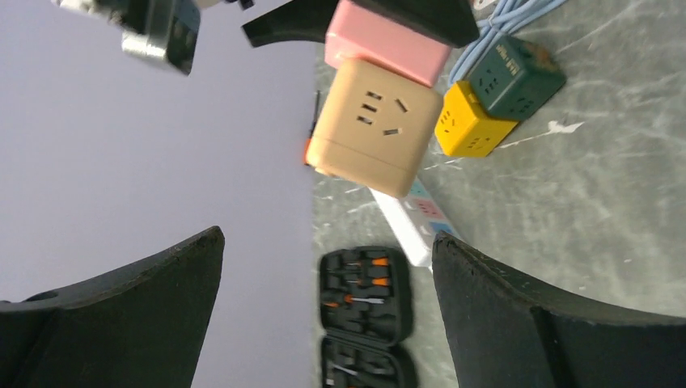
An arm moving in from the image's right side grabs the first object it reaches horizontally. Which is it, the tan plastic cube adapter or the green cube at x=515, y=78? the green cube
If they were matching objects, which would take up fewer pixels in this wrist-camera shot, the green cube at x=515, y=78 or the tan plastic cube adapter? the green cube
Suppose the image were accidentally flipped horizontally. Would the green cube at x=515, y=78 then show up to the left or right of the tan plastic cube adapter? left
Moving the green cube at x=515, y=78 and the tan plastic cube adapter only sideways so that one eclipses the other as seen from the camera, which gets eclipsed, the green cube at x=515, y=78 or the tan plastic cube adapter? the green cube
